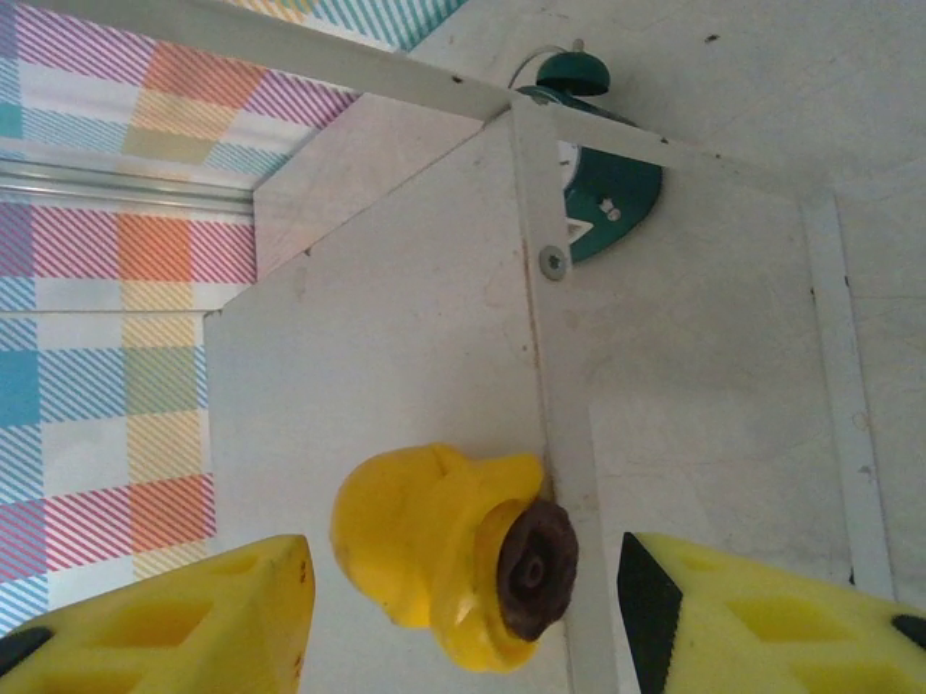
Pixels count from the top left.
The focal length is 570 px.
**Shift the hand to face the thin white leg at (557, 362): how much over and up or down?**
Right: 0.8 in and up: 0.7 in

**How far do the arm's fingertips sit from the yellow duck at (427, 557)?**
0.7 in

**how far till the fingertips are even with the thin white leg at (557, 362)**
1.5 in

